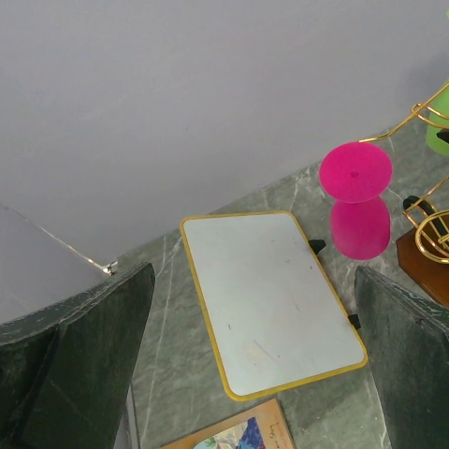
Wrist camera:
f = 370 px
**In 3D, how far are the fingertips from the whiteboard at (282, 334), in inches? No need to be exact.**
15 in.

